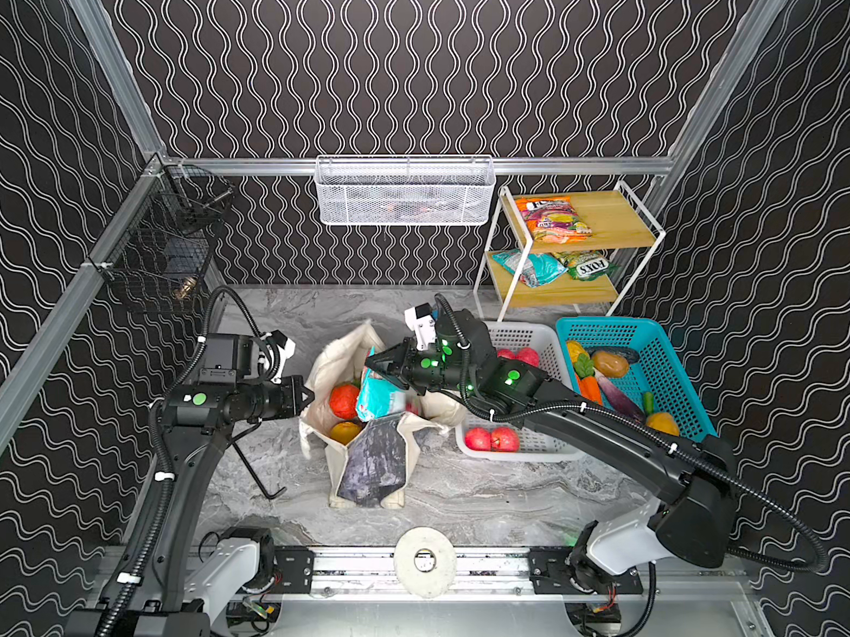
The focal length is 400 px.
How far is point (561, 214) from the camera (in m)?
0.854
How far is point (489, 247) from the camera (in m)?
1.085
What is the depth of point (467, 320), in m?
0.553
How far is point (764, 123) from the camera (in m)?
0.729
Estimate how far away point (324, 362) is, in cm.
77.0
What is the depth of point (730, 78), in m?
0.791
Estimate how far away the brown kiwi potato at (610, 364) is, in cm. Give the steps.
Actual span ≈ 9.6 cm
Opposite edges: (592, 353), (627, 374)
Span in pixels = √((627 − 592)² + (374 − 353)²) = 41 px
Distance = focal length × actual span / span in pixels = 400 × 9.6 / 41 = 93.7 cm
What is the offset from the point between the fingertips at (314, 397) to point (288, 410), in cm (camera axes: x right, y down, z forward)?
-2.1, 0.3, -10.4
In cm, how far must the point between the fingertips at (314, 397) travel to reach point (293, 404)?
10.9
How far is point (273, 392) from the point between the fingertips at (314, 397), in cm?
12.0
